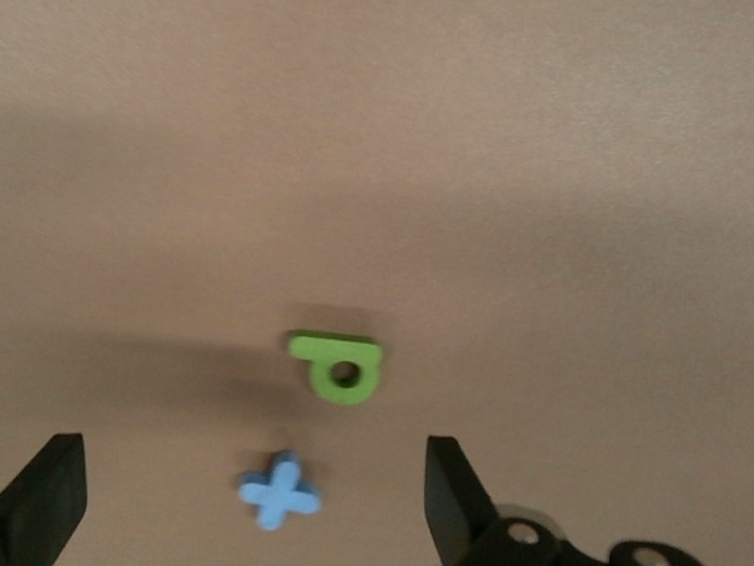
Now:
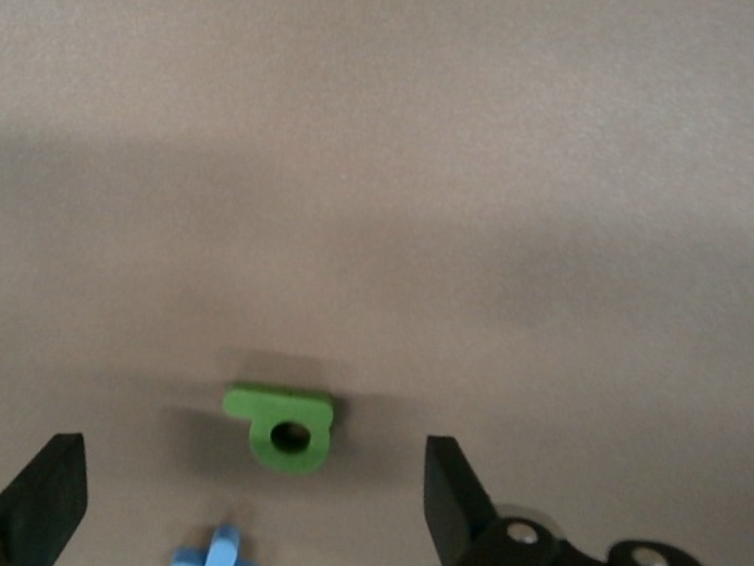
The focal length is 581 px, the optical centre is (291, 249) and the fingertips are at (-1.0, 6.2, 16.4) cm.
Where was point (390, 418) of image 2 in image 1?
[430, 356]
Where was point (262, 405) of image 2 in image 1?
[321, 348]
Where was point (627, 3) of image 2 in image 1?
[621, 14]
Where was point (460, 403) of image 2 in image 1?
[486, 343]
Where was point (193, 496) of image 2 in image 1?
[256, 426]
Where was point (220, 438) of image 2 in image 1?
[280, 376]
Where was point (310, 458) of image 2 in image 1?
[362, 389]
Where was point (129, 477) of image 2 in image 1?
[190, 415]
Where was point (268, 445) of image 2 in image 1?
[326, 381]
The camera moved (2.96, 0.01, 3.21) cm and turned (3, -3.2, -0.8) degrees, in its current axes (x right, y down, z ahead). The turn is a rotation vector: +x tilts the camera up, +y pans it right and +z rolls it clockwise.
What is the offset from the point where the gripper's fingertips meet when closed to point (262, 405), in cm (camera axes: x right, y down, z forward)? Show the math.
Match in image 1: (321, 348)
Lens distortion: small
With the camera's turn undone = (321, 348) rotated by (-3, 3.2, 0.8) degrees = (353, 381)
Shift in x = 353 - 262 = 91 px
Pixels from centre = 353 - 291 = 62 px
Depth = (focal length * move right - pixels from centre * move ahead) / shift = (581 * 2.96 - 62 * 3.21) / 91 = (1719.76 - 199.02) / 91 = 1520.74 / 91 = 16.7 cm
Right of the camera = (x - centre x) * depth / focal length = (262 - 291) * 16.7 / 581 = -0.8 cm
Down from the camera = (y - centre y) * depth / focal length = (405 - 249) * 16.7 / 581 = 4.5 cm
Offset = (right, down, depth) - fingertips = (-0.8, 4.5, 16.7) - (-1.0, 6.2, 16.4) = (0.2, -1.7, 0.3) cm
Would the fingertips close on that exact spot? maybe
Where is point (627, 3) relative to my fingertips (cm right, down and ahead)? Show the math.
Match in image 1: (621, 14)
Lens distortion: small
With the camera's turn undone = (621, 14) rotated by (-3, 3.2, 0.8) degrees = (661, 46)
Shift in y = 46 - 3 = 43 px
Pixels from centre = 46 - 249 = -203 px
Depth = (focal length * move down - pixels from centre * move ahead) / shift = (581 * 0.01 - (-203) * 3.21) / 43 = (5.81 - (-651.63)) / 43 = 657.44 / 43 = 15.3 cm
Right of the camera: about 9.0 cm
Down from the camera: about -6.6 cm
Offset = (right, down, depth) - fingertips = (9.0, -6.6, 15.3) - (-1.0, 6.2, 16.4) = (10.0, -12.8, -1.1) cm
Would the fingertips close on that exact spot? no
